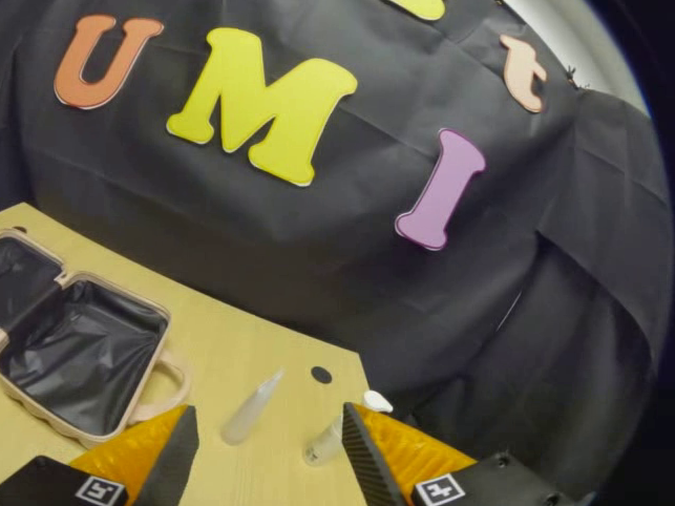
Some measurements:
Q1. Estimate the camera's range to point (463, 267). [m] Leave out the unit.
A1. 0.89

Q2. please estimate depth for point (264, 171)
[m] Leave out the unit.
A2. 0.74

Q3. Point (425, 374) and point (381, 136): which is further from the camera?
A3. point (425, 374)

